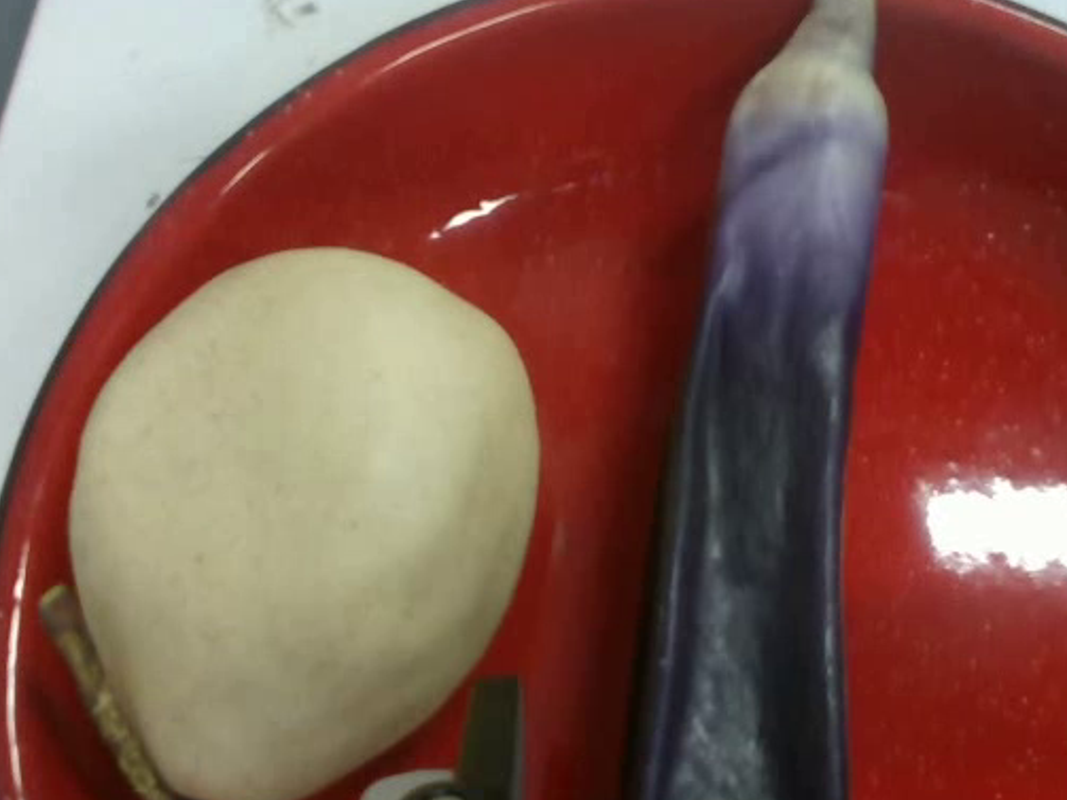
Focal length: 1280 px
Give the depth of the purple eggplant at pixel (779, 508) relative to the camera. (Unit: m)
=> Around 0.211 m
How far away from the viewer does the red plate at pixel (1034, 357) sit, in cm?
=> Around 25.4 cm
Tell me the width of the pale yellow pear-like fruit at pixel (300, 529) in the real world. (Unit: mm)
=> Around 85 mm
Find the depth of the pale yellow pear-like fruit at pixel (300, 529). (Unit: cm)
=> Around 19.0 cm
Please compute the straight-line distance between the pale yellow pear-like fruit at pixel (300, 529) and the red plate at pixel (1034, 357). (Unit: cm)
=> Around 14.8 cm
